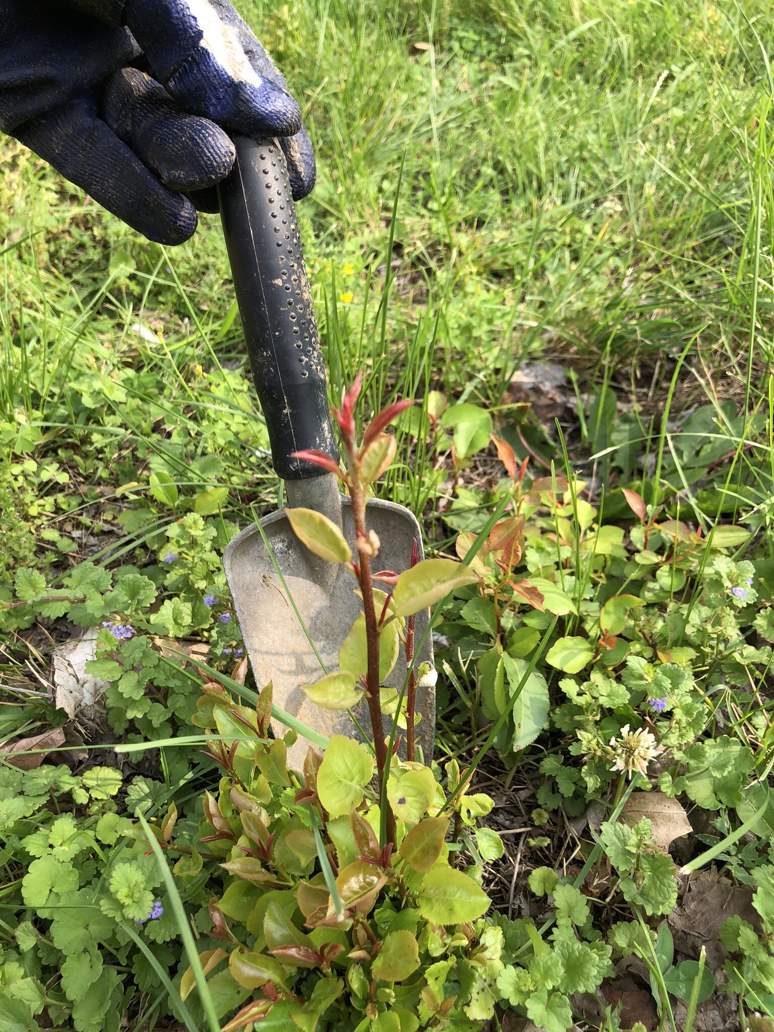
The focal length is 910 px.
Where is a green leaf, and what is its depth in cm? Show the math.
Location: (526, 702)
Opposite edges: (521, 659), (528, 744)
Size in the image = sqrt((528 - 521)^2 + (744 - 659)^2) = 85 px
Actual size ≈ 3.4 cm
Distance from the camera = focal length * actual size / size in the image = 910 * 3.4 / 85 = 36.4 cm
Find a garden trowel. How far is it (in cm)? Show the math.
Location: (296, 422)
Opposite edges: (245, 138), (337, 732)
Size in the image = sqrt((337 - 245)^2 + (732 - 138)^2) = 601 px
Actual size ≈ 24.1 cm
Distance from the camera = focal length * actual size / size in the image = 910 * 24.1 / 601 = 36.5 cm
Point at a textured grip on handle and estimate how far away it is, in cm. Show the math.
Location: (276, 305)
Opposite edges: (243, 137), (305, 478)
Size in the image = sqrt((305 - 243)^2 + (478 - 137)^2) = 347 px
Actual size ≈ 13.5 cm
Distance from the camera = focal length * actual size / size in the image = 910 * 13.5 / 347 = 35.4 cm
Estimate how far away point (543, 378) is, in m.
0.53
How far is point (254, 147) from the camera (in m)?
0.35
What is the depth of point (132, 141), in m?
0.36
